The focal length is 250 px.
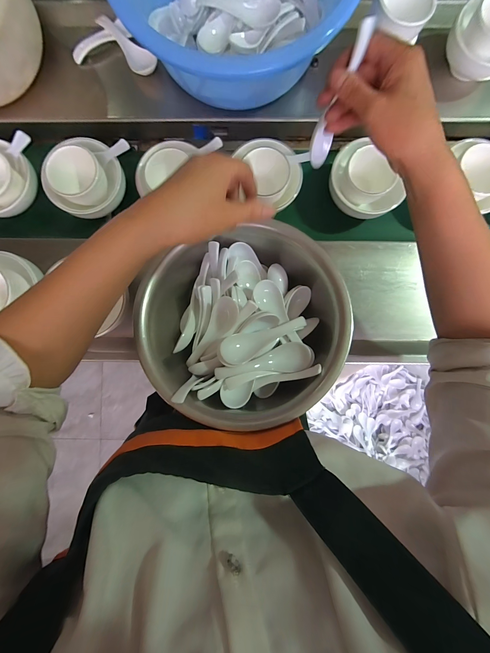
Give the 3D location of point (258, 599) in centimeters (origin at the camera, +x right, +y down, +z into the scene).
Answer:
(0.8, 15.9, 14.4)

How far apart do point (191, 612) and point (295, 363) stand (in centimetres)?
23.0

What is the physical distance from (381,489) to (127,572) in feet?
0.623

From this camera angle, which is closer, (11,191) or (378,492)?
(378,492)

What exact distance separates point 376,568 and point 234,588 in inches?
3.27

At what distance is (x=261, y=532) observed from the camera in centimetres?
18.1

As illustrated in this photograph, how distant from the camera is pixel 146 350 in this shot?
0.287 meters

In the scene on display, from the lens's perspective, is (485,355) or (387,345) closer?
(485,355)

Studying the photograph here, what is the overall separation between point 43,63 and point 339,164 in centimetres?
50.7

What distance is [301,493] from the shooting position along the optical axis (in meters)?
0.179

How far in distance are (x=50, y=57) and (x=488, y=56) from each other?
0.673m

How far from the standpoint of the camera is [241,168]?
22.3 cm

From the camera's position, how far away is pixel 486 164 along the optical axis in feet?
1.196

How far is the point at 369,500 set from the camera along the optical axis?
0.199 metres

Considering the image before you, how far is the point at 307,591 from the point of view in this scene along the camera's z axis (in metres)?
0.149

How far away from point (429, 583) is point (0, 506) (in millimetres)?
248

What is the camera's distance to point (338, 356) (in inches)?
11.24

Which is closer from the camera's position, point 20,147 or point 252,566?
point 252,566

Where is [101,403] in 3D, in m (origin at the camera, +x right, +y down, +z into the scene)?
(-0.744, 0.398, 1.287)

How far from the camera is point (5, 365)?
0.183m

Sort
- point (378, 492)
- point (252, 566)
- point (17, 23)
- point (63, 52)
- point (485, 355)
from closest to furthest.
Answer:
1. point (252, 566)
2. point (378, 492)
3. point (485, 355)
4. point (17, 23)
5. point (63, 52)

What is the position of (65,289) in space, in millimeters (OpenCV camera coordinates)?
(-139, -29, 191)

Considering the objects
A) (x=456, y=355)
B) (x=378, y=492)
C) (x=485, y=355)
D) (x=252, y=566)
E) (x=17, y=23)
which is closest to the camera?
(x=252, y=566)
